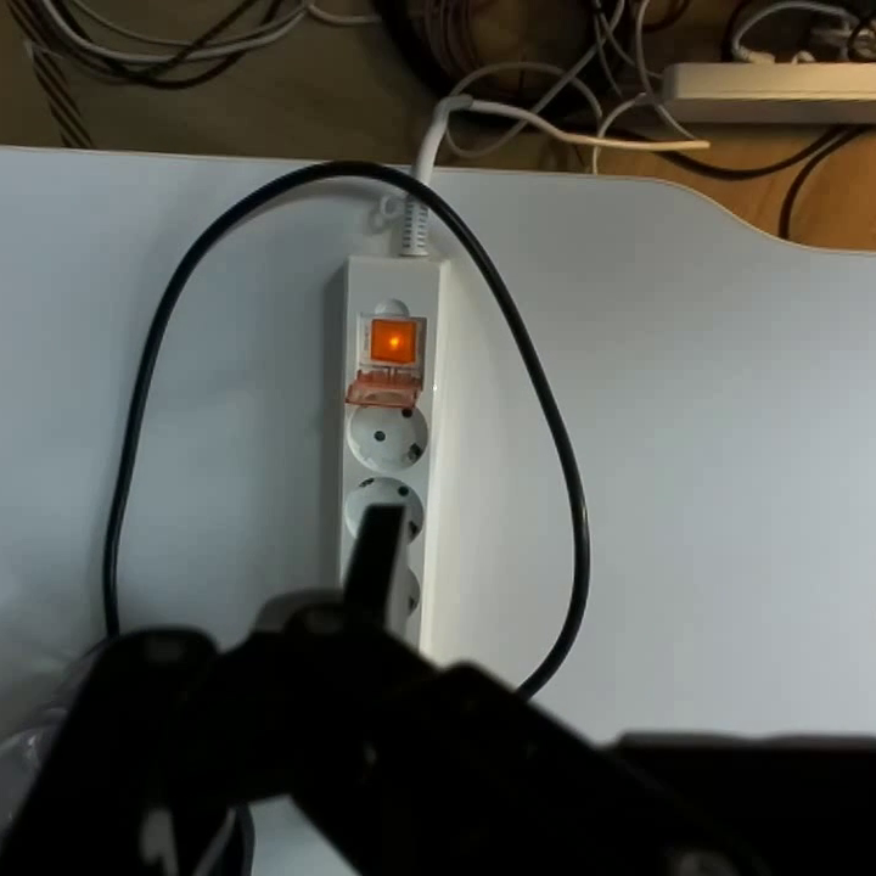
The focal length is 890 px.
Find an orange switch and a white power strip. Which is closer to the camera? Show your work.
Orange switch: at (389, 330), depth ≈ 42.4 cm
White power strip: at (714, 93), depth ≈ 103.0 cm
Compare the depths: 42.4 < 103.0
Closer to the camera: orange switch
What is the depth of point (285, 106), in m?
1.135
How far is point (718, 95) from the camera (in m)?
1.030
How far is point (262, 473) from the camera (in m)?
0.486
